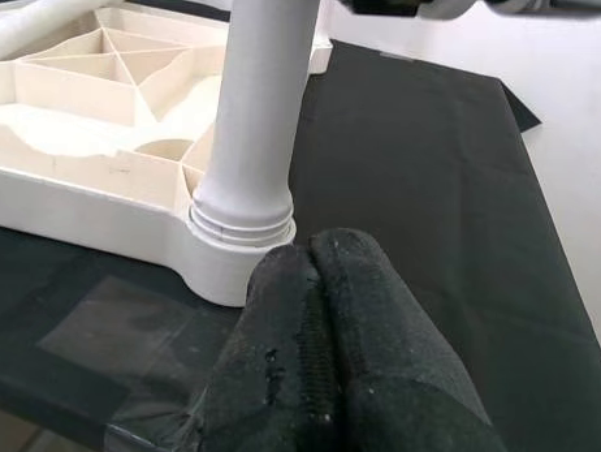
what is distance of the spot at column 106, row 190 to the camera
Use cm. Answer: 25.2 cm
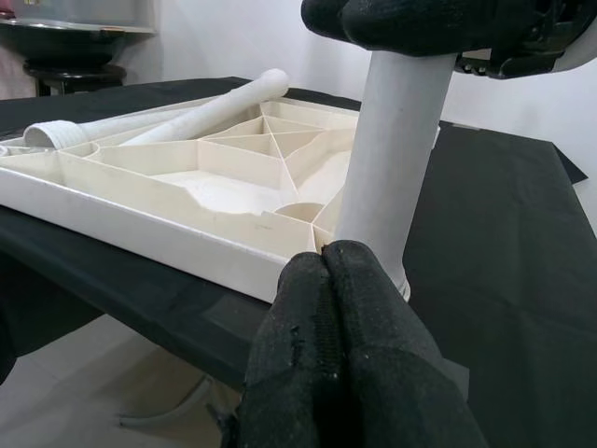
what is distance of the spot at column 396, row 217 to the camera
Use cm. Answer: 19.2 cm
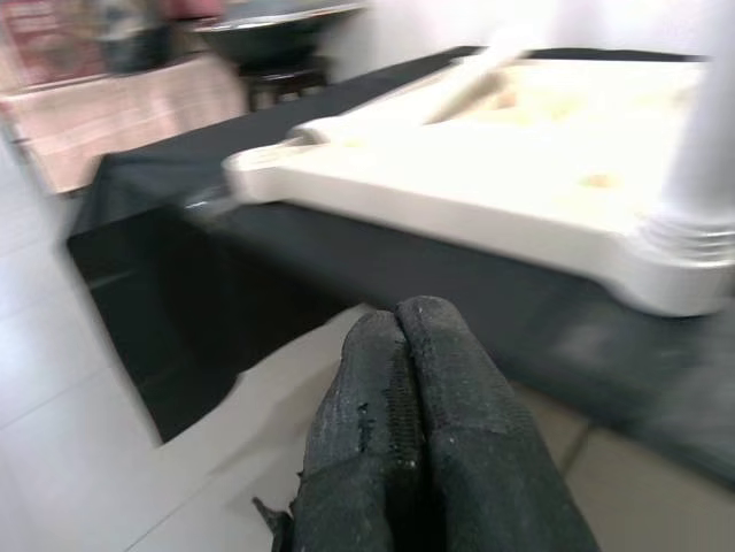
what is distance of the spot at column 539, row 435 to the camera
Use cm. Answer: 6.4 cm
